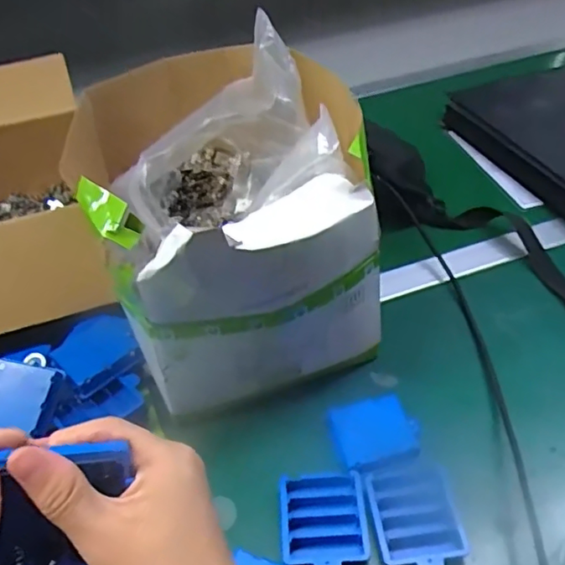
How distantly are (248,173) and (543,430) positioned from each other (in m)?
0.34

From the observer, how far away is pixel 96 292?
76.1 cm

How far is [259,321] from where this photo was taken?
45.4 cm

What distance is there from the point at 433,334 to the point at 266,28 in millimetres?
332

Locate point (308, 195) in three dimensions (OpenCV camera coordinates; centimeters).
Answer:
(2.0, -6.5, 43.7)

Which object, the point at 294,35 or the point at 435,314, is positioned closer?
the point at 435,314

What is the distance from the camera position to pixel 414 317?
23.91 inches

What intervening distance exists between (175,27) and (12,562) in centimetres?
151.7

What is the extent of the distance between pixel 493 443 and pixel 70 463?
0.37m

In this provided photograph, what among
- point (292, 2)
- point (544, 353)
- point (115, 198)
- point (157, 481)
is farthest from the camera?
point (292, 2)

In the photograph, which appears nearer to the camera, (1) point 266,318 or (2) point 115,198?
(2) point 115,198

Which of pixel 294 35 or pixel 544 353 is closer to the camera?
pixel 544 353

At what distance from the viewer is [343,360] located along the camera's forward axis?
545 mm

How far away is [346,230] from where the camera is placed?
1.430ft

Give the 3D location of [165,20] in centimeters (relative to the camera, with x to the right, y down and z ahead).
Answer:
(-30.4, -68.1, 150.3)

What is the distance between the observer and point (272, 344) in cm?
47.6

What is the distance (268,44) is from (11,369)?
1.207ft

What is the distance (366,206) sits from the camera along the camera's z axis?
44.2 centimetres

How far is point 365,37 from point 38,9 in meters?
1.24

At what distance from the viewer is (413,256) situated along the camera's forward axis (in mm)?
663

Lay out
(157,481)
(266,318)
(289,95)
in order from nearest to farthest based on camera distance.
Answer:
(157,481) < (266,318) < (289,95)

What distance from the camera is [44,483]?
0.25 meters

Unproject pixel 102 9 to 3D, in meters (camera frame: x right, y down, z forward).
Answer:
(-0.410, -0.623, 1.318)
